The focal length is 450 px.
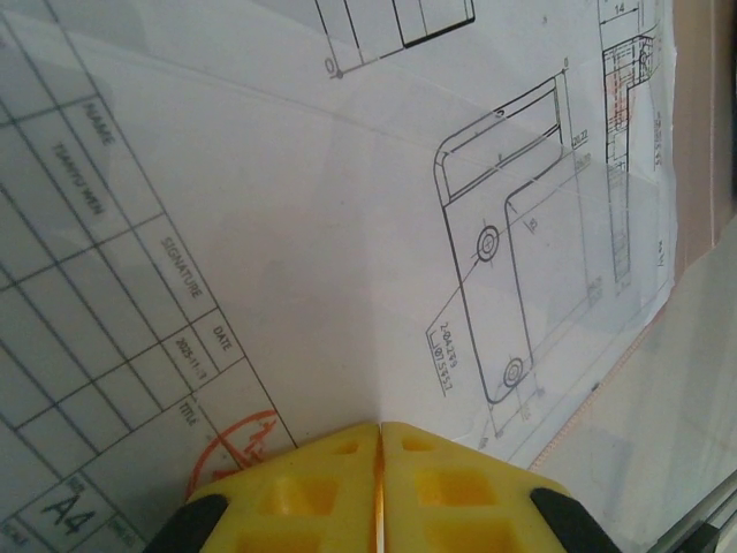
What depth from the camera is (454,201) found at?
95 millimetres

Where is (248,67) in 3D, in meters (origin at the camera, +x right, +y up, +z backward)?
(-0.017, 0.029, -0.063)

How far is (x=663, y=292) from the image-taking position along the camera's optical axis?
0.606ft

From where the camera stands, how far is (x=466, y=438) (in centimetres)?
11.6

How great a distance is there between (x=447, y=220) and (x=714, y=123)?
0.531 ft

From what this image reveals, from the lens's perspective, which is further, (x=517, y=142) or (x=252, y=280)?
(x=517, y=142)

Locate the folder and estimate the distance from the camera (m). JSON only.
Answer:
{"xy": [697, 138], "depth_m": 0.175}

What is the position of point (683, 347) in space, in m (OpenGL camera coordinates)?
(0.154, -0.035, -0.219)

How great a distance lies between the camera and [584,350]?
0.489ft

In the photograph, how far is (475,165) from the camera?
0.318 feet

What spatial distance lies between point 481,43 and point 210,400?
0.277 feet

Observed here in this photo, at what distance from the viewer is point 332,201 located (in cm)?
7.6

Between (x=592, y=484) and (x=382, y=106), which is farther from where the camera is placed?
(x=592, y=484)

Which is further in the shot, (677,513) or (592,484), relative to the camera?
(677,513)

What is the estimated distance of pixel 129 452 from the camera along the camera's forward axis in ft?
0.21

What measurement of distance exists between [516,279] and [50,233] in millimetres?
99

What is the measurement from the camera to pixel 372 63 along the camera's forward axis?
0.07 metres
